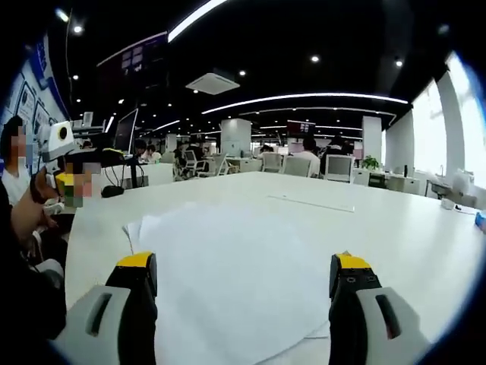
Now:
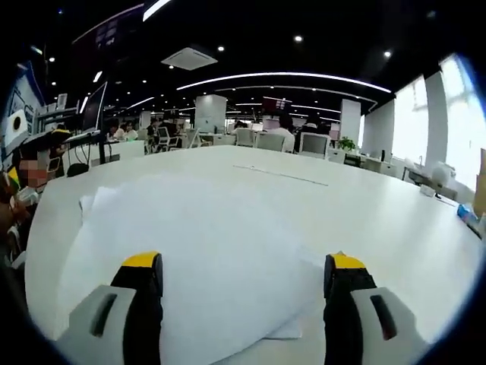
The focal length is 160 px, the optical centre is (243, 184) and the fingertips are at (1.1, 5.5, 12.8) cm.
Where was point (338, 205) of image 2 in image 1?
[362, 230]
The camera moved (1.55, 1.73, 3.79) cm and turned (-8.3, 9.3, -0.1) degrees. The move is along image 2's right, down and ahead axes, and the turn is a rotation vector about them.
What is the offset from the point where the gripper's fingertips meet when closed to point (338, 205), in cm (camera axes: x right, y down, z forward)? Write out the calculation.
Same point in image 1: (362, 230)
Lens distortion: too large to triangulate
Estimated depth ≈ 26.7 cm
Right of the camera ≈ 18.2 cm
Down from the camera ≈ 4.0 cm
Offset = (right, down, depth) − fingertips = (18.2, 4.0, 26.7) − (1.1, 5.5, 12.8) = (17.1, -1.5, 13.9) cm
Would the fingertips close on that exact spot? no
